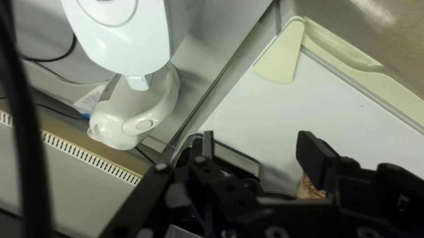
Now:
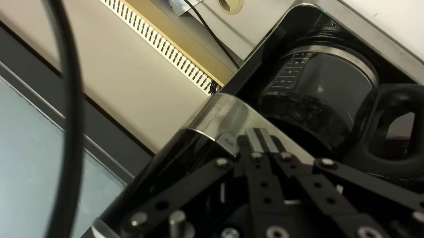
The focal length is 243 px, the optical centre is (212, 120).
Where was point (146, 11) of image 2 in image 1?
[80, 141]
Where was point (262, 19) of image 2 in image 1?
[171, 130]
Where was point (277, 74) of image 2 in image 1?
hidden
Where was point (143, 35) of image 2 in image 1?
[80, 158]
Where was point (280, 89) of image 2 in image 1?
hidden
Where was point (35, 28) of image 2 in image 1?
out of view
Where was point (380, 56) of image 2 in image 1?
[236, 168]
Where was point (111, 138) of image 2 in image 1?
out of view
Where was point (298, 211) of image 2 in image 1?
on the gripper
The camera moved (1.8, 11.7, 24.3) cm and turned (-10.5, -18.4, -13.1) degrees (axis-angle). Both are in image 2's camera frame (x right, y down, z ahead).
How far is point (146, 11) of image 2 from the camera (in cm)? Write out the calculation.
In image 1: (80, 141)
Lens distortion: small
With the camera's turn undone = (80, 141) rotated by (10.5, 18.4, 13.1) degrees = (171, 77)
Disparity in y = 77 - 11 = 66 px
Pixels from centre = 77 - 120 = -43 px
Depth = (focal length · move down - pixels from centre · move ahead) / disparity = (243 · 11.7 - (-43) · 24.3) / 66 = (2843.1 - (-1044.9)) / 66 = 3888 / 66 = 58.9 cm
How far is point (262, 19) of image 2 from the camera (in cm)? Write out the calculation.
In image 1: (171, 130)
Lens distortion: small
With the camera's turn undone = (171, 130) rotated by (10.5, 18.4, 13.1) degrees = (253, 85)
Disparity in y = 85 - 19 = 66 px
Pixels from centre = 85 - 120 = -35 px
Depth = (focal length · move down - pixels from centre · move ahead) / disparity = (243 · 11.7 - (-35) · 24.3) / 66 = (2843.1 - (-850.5)) / 66 = 3693.6 / 66 = 56.0 cm
